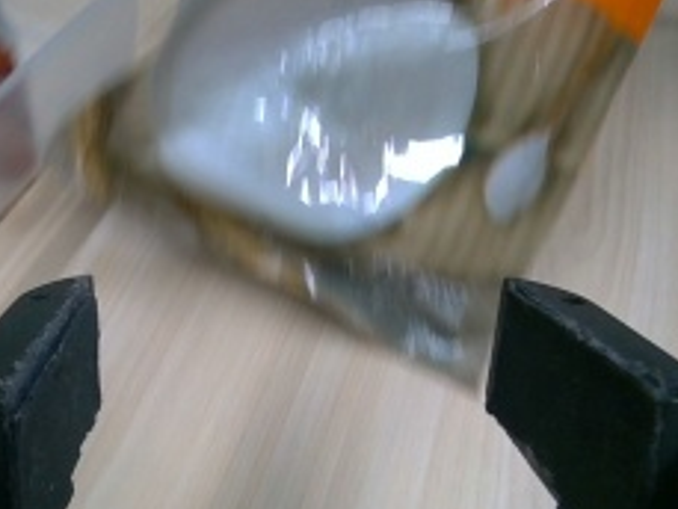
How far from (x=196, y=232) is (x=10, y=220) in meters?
0.064

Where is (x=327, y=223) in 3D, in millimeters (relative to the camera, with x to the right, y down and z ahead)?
(-4, -9, 184)

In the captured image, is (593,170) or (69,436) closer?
(69,436)

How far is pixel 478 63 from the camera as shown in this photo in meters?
0.183

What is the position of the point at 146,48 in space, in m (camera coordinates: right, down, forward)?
(-0.085, -0.091, 0.277)

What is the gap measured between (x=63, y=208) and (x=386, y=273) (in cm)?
11.2

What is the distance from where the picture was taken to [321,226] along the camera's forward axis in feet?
0.603

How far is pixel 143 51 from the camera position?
0.903ft

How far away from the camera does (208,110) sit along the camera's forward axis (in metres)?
0.177

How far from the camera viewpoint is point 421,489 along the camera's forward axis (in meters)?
0.177

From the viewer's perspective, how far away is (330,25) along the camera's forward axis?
177 millimetres

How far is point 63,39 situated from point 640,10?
0.168 m

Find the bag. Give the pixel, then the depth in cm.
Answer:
[324, 116], 18.0 cm

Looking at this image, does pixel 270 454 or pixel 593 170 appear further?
pixel 593 170

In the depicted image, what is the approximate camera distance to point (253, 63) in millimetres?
177

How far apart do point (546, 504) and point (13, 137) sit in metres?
0.188

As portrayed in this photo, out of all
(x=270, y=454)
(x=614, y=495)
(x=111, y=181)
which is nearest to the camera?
(x=614, y=495)

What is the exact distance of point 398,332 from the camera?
0.207 m
